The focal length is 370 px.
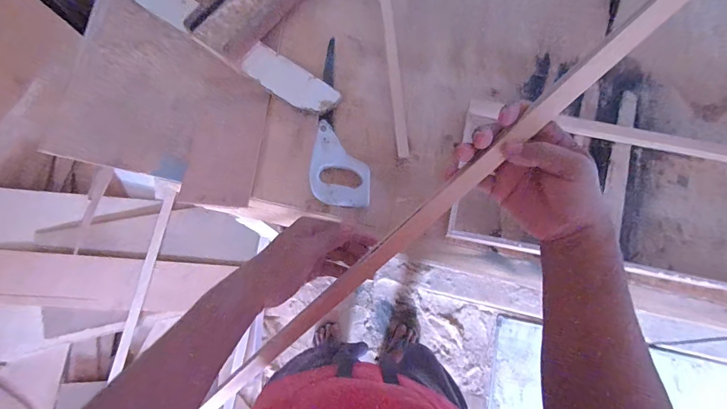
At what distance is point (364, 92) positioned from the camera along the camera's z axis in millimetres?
712

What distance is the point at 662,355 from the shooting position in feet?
4.073

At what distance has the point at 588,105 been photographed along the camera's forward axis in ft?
2.257

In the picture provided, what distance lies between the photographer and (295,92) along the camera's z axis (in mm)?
694

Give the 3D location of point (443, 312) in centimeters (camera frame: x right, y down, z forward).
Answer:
(29.1, 39.2, 133.8)

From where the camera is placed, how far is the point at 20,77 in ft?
4.326

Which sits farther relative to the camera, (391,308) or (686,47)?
(391,308)

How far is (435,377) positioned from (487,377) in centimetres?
39.6

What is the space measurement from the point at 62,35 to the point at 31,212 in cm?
63.6

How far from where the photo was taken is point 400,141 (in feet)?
2.213

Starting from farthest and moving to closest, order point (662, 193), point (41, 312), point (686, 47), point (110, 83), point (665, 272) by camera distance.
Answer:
1. point (110, 83)
2. point (41, 312)
3. point (686, 47)
4. point (662, 193)
5. point (665, 272)

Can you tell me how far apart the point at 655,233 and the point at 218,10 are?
2.919ft

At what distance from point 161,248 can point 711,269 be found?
1.440m

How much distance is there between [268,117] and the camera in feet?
2.329

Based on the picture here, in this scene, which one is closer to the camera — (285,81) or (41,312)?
(285,81)

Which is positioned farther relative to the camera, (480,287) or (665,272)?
(480,287)

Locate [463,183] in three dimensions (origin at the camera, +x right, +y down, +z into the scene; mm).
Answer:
(99, -21, 366)

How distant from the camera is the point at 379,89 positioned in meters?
0.711

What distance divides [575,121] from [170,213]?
1242 mm

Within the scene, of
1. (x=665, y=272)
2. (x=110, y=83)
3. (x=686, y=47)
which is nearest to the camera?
(x=665, y=272)

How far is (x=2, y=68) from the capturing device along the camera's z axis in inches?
49.62

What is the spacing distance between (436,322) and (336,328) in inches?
14.13

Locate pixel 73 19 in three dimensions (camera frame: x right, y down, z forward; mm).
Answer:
(-1123, -718, 1432)
